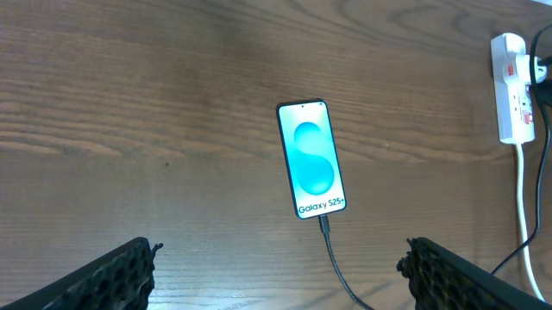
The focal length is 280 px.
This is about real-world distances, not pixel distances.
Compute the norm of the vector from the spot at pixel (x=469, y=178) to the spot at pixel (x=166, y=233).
around 48.8 centimetres
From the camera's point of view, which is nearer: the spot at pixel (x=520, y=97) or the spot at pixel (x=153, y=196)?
the spot at pixel (x=153, y=196)
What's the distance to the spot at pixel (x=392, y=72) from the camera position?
around 45.6 centimetres
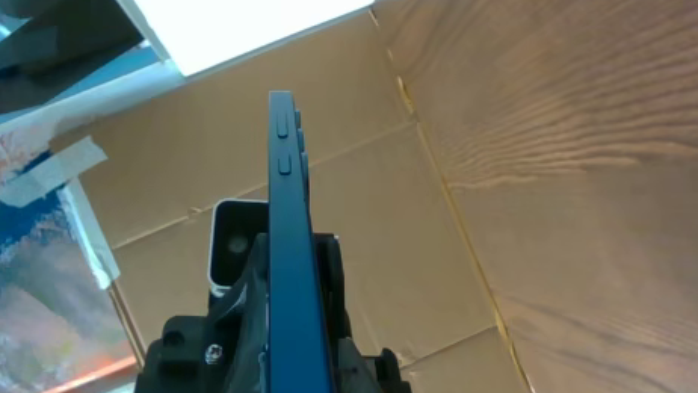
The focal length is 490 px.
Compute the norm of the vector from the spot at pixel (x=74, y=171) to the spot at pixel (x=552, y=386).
around 83.8 centimetres
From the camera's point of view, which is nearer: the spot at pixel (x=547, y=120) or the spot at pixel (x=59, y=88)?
the spot at pixel (x=547, y=120)
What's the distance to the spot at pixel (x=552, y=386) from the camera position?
around 79.4 centimetres
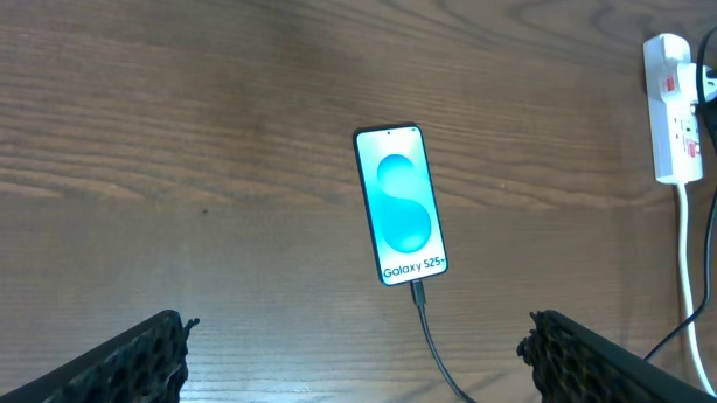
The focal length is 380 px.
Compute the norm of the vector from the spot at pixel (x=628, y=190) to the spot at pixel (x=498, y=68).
around 24.1 centimetres
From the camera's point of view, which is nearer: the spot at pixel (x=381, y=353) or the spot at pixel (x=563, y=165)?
the spot at pixel (x=381, y=353)
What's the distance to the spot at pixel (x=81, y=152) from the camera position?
around 31.4 centimetres
